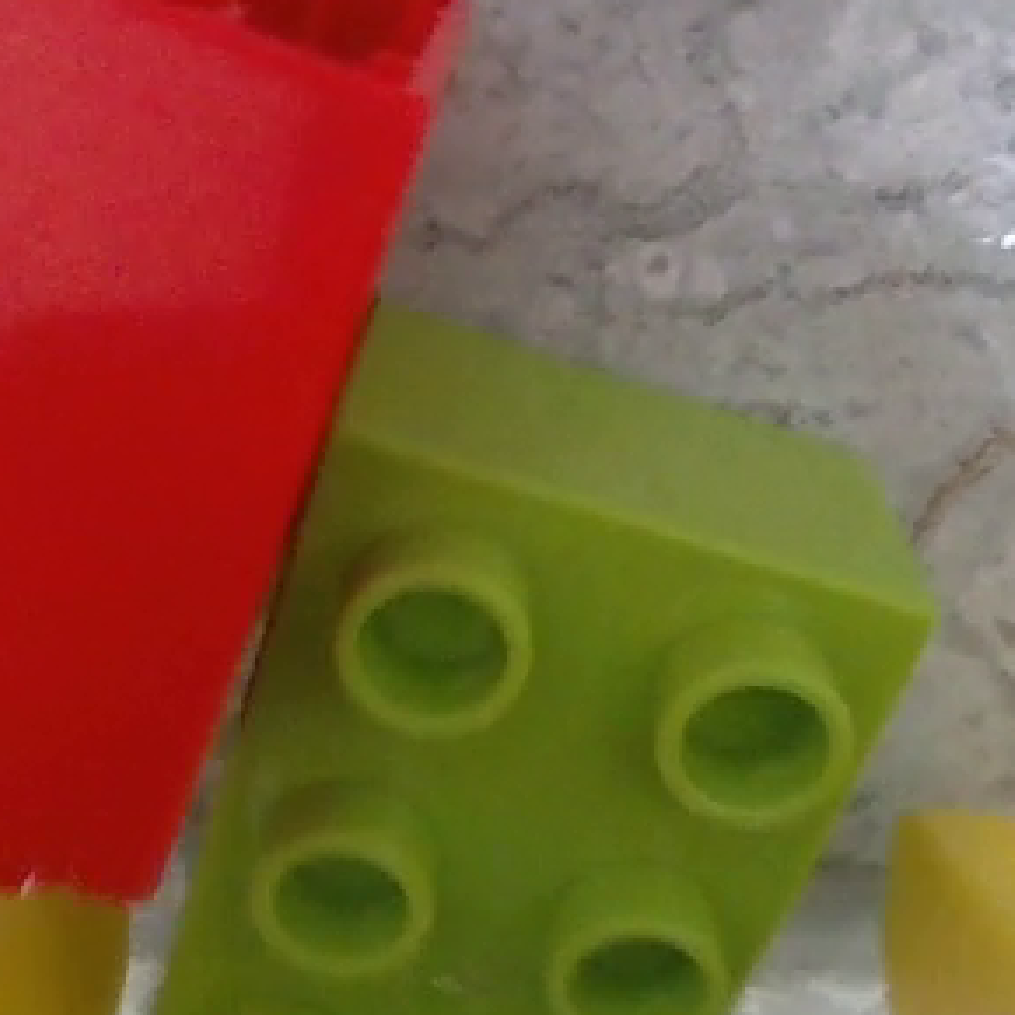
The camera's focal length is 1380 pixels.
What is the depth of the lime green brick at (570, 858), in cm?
7.5
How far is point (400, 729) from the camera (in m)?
0.065
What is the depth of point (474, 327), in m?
0.082
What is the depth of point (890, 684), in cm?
6.8
